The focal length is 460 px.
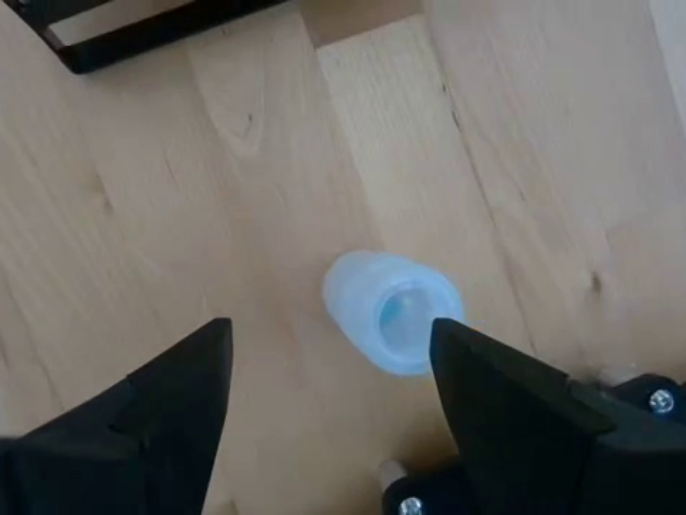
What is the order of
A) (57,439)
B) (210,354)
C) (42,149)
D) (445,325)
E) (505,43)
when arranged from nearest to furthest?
(57,439), (210,354), (445,325), (42,149), (505,43)

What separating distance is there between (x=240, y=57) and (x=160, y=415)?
0.495ft

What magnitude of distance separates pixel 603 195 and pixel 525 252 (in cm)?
4.2

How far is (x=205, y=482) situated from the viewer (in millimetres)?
79

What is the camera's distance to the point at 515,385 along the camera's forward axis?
79 mm

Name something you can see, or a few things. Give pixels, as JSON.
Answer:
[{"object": "pale bottle", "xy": [392, 311]}]

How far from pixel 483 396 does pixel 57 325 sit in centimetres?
15.9

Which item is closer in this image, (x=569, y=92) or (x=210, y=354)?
(x=210, y=354)

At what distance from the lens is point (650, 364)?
21.6 cm

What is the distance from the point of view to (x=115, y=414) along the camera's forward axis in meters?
0.058

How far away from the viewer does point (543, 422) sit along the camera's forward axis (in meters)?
0.072

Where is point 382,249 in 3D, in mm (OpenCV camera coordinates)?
(15, -3, 190)

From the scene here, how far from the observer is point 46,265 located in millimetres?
166

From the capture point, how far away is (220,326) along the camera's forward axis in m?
0.091

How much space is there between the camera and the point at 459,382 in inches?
3.92

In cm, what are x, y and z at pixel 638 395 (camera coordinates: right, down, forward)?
(11.1, 5.2, 18.5)

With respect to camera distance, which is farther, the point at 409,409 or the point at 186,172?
the point at 409,409

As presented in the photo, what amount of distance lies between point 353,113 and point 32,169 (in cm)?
12.5
